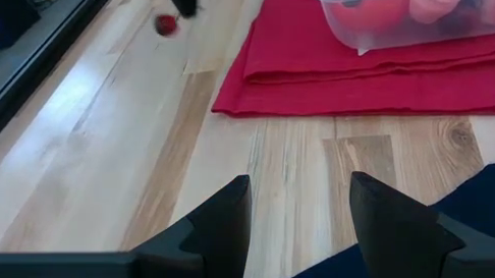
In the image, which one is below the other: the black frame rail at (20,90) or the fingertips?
the fingertips
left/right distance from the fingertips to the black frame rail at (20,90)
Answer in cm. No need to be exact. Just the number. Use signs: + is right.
-28
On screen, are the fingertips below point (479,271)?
no
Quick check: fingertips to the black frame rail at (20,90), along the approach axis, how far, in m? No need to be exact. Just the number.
0.25
